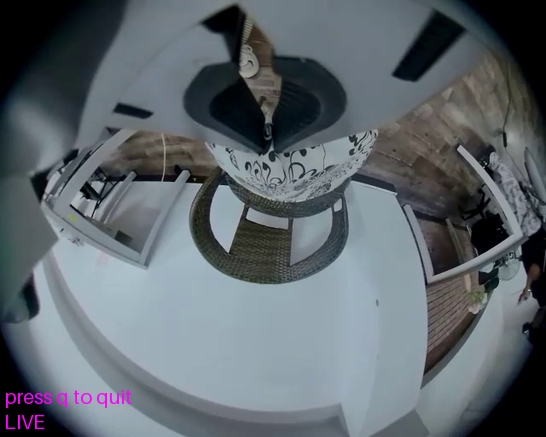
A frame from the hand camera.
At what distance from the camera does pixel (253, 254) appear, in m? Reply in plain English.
Somewhere near 0.56 m.

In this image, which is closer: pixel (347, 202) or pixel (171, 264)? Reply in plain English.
Pixel (171, 264) is closest.

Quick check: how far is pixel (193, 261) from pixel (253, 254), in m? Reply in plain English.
Straight line: 0.34 m.

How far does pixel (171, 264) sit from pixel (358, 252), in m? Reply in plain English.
I'd say 0.97 m.

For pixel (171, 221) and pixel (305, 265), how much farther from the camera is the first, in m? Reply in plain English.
Close to 0.17 m.

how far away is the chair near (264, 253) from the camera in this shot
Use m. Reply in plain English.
Depth: 0.57 m.

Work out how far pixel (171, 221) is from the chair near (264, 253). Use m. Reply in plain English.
The distance is about 0.64 m.

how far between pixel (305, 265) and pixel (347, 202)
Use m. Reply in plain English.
About 0.47 m.

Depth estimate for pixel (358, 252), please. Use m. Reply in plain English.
0.56 m or so.

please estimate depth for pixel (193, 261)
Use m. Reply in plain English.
The depth is 0.59 m.

